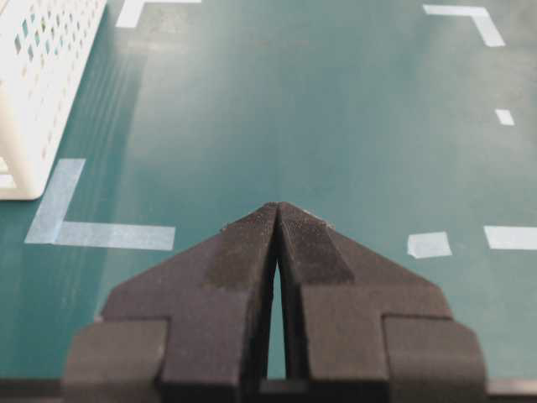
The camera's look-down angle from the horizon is 48 deg.
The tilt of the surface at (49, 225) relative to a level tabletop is 1 deg.
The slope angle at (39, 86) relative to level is 88 deg.
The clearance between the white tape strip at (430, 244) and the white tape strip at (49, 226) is 14 cm.
